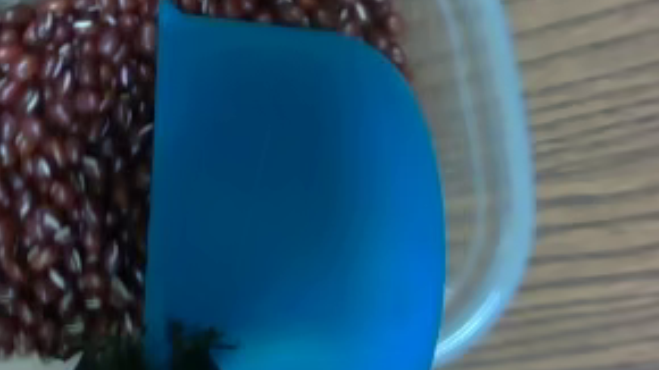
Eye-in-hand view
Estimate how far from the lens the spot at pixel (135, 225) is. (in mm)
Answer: ~179 millimetres
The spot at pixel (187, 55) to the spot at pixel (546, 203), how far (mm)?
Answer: ~178 millimetres
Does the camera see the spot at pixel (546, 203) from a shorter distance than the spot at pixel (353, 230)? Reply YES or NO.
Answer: NO
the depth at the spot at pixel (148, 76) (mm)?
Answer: ~178 millimetres
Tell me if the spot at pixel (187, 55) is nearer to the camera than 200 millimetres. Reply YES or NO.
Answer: YES
